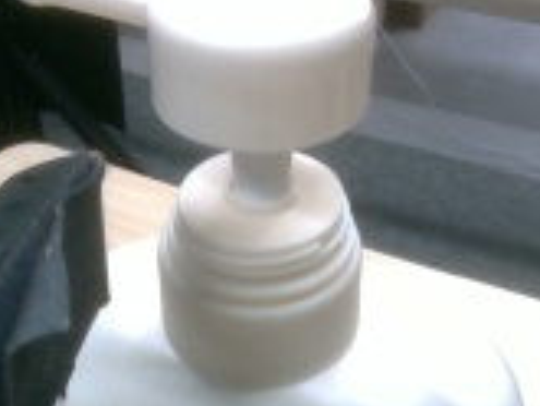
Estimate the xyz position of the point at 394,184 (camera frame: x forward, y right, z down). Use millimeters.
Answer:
(1589, 279, -42)

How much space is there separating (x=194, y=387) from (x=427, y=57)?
2048mm

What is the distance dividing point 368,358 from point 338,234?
1.00 inches

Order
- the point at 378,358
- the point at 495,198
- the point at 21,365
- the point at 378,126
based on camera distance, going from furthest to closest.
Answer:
1. the point at 378,126
2. the point at 495,198
3. the point at 378,358
4. the point at 21,365

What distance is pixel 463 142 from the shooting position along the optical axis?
1.714 m

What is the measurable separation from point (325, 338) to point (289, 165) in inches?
1.19

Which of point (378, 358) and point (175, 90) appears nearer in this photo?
point (175, 90)

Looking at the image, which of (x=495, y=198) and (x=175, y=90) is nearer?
(x=175, y=90)

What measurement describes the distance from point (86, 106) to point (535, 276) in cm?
99.5

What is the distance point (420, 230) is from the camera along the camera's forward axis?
4.801 ft

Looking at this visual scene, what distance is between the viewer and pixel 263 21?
0.297 ft

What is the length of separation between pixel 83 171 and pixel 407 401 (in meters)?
0.066

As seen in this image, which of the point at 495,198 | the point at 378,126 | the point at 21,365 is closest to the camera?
the point at 21,365

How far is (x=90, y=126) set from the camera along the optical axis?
1.418 m

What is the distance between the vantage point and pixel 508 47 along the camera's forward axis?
6.914 ft

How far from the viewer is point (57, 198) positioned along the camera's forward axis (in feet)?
0.282

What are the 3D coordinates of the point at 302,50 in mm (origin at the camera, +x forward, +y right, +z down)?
(89, 4, -19)

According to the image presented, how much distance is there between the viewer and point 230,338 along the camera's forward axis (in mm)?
117

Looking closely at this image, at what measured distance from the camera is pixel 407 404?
0.398ft

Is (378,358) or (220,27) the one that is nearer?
(220,27)

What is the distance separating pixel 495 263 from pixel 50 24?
0.992 m

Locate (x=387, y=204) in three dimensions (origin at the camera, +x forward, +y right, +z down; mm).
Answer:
(1535, 255, 2)

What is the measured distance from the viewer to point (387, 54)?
6.841 ft
